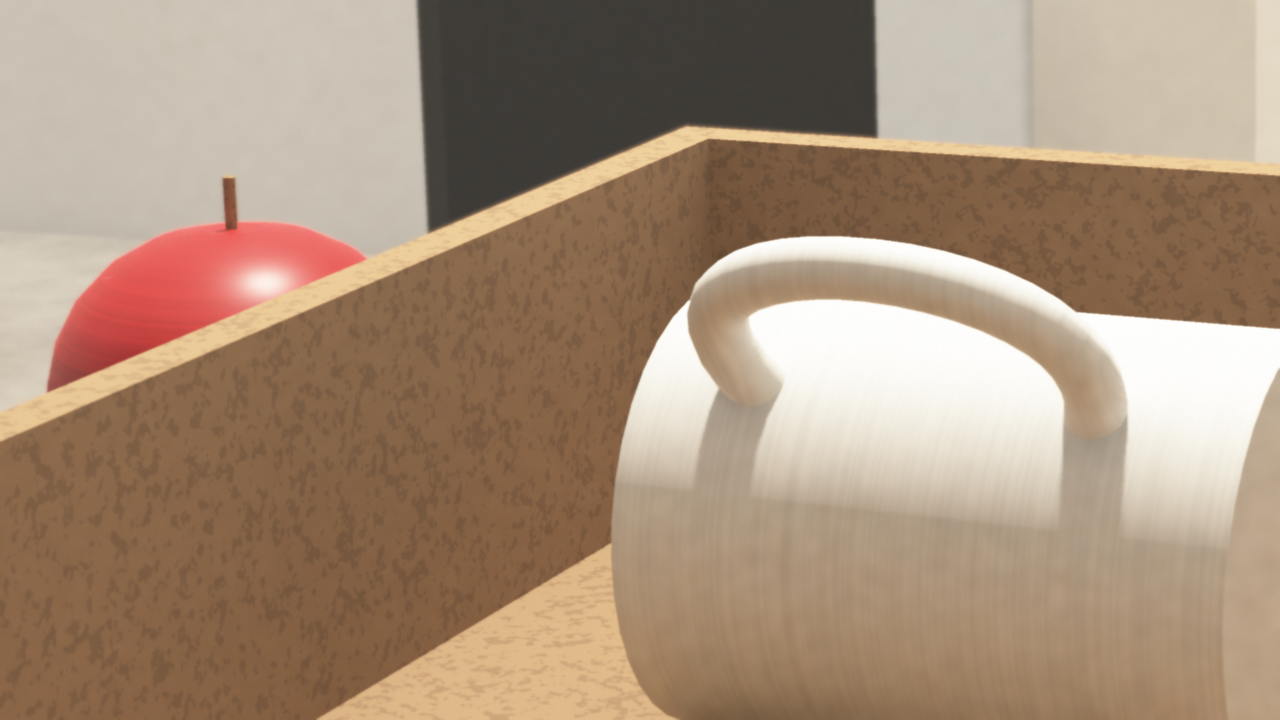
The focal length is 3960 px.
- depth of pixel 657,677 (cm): 65.2
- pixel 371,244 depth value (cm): 441.2
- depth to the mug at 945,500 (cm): 61.7
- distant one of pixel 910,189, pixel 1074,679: pixel 910,189
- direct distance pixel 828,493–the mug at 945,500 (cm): 2.0
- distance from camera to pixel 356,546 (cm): 69.4
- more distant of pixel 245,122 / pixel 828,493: pixel 245,122
